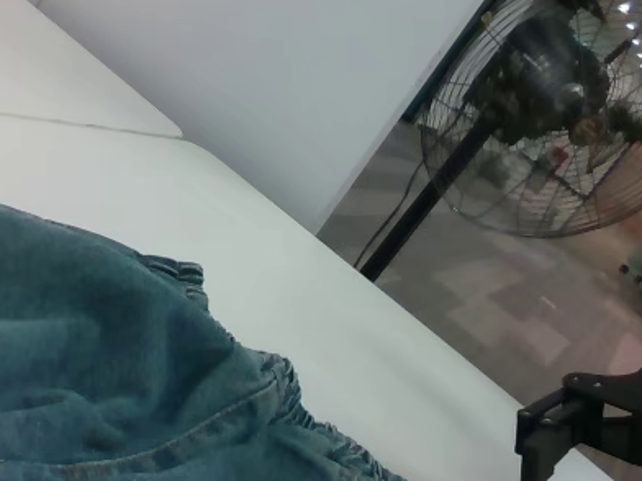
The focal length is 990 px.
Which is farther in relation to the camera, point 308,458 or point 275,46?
point 275,46

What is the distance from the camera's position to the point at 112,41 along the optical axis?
1008mm

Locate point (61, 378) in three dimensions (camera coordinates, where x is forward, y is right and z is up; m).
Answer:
(0.404, -0.106, -0.057)

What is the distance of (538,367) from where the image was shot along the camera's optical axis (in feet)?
11.771

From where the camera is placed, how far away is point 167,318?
17.15 inches

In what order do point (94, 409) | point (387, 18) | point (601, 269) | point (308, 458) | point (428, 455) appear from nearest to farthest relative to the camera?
point (94, 409)
point (308, 458)
point (428, 455)
point (387, 18)
point (601, 269)

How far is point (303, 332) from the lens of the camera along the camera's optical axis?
67.6cm

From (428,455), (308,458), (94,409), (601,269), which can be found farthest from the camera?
(601,269)

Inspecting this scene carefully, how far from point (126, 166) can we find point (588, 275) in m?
3.545

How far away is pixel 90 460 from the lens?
374 mm

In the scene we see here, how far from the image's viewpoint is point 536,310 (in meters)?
4.002

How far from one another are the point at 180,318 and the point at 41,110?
362 mm

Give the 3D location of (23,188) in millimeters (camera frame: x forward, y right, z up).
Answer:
(594, -179, 31)

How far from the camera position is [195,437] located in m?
0.421

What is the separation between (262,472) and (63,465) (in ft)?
0.344

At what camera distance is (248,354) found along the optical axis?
18.86 inches

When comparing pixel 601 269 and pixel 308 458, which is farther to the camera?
pixel 601 269

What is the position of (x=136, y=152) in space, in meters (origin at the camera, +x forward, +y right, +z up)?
(0.802, -0.149, 0.071)

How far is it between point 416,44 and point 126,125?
277 millimetres

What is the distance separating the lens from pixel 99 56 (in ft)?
3.324

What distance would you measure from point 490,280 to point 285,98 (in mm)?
3053

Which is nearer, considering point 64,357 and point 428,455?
point 64,357

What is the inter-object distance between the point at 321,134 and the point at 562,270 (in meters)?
3.288
